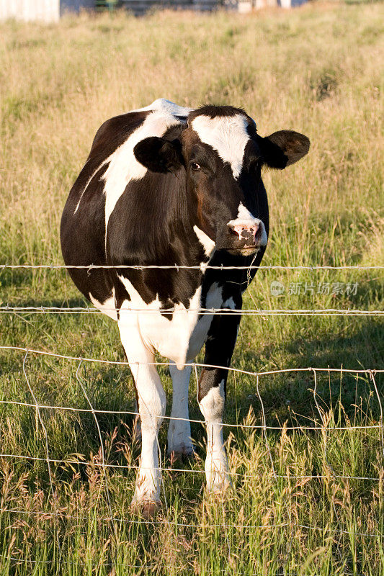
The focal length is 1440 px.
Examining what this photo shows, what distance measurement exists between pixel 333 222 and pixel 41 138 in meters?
5.95

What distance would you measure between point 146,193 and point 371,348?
304 cm

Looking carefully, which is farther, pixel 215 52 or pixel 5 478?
pixel 215 52

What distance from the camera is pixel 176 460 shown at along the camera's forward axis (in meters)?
7.32

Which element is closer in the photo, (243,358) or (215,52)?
(243,358)

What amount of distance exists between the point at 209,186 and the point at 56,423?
5.73 feet

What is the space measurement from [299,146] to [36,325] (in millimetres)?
4418

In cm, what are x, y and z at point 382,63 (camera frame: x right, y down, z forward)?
(276, -327, 2091)

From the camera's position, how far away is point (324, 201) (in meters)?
14.2

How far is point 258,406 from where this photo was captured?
8.60 meters

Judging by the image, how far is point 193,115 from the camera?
702 cm

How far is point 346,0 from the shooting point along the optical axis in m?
59.2

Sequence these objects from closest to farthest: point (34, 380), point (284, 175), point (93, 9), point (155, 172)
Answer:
point (155, 172) → point (34, 380) → point (284, 175) → point (93, 9)

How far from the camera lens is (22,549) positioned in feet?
17.6

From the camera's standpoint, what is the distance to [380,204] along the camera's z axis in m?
14.0

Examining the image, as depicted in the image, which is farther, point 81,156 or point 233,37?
point 233,37

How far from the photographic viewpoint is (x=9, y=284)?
41.5 feet

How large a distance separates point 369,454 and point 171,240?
1424 mm

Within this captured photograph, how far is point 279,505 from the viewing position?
537cm

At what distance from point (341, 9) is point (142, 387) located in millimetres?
38332

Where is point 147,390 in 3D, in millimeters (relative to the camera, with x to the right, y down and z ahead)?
(-219, 504, 7074)

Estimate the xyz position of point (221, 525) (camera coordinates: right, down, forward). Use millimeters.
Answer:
(110, 887, 5367)

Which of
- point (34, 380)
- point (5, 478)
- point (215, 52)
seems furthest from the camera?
point (215, 52)
